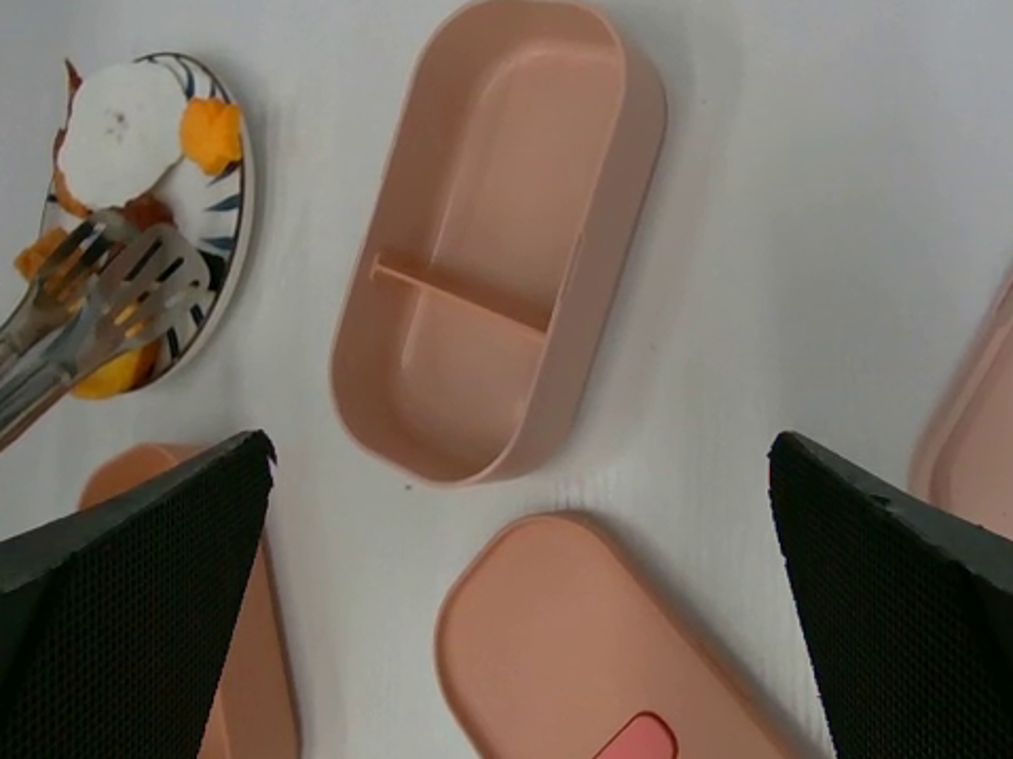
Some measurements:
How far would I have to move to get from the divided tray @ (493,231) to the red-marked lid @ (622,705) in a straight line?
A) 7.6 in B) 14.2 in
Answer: A
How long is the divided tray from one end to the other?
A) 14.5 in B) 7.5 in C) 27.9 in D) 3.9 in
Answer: B
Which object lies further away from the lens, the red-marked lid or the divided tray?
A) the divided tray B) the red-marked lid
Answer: A
